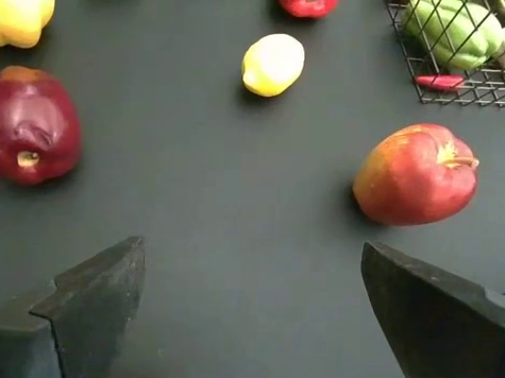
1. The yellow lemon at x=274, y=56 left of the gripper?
No.
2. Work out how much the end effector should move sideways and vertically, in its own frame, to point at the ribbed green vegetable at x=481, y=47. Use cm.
right: 24.7, up: 7.2
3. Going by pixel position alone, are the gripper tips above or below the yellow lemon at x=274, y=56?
Below.
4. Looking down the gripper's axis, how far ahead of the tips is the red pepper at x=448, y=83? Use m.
0.299
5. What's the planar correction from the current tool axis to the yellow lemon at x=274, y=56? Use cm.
right: 3.1, up: 6.1
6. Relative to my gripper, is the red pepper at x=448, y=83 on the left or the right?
right
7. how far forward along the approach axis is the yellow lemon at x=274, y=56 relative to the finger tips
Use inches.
9.0
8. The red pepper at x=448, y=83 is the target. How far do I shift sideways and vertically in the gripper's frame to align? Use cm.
right: 23.1, up: 3.6
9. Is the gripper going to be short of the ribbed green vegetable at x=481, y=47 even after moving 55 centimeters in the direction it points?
No.
